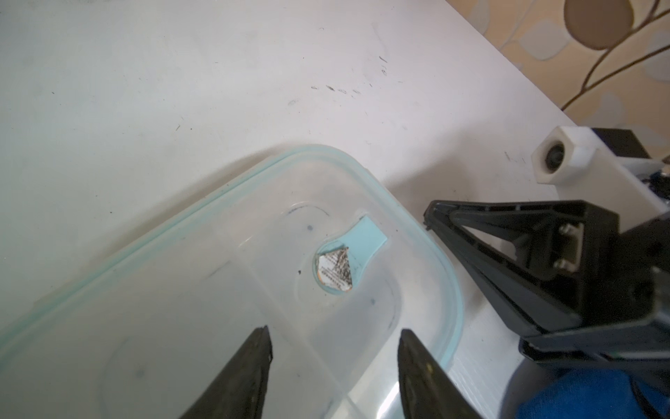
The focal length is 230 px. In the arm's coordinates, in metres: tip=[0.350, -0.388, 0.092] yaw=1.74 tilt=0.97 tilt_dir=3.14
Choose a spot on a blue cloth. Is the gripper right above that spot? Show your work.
Blue cloth: pixel (580, 395)
Where the gripper would land: (308, 340)
Error right in the picture ≈ 0.186 m
Error up in the picture ≈ -0.033 m
Picture right, in the arm's axes = (cos(yaw), sin(yaw)) = (cos(1.74), sin(1.74)) = (-0.168, 0.986)
Picture up, in the arm's axes = (-sin(yaw), cos(yaw)) = (-0.986, -0.168)
Move = error right * picture right + error up * picture up = 0.186 * (-0.168, 0.986) + (-0.033) * (-0.986, -0.168) = (0.001, 0.189) m
Goal = tip + move = (0.350, -0.388) + (0.001, 0.189) = (0.351, -0.199) m
Length of the move = sqrt(0.001^2 + 0.189^2) = 0.189 m
Lined up (within 0.02 m)? 0.189 >= 0.02, so no
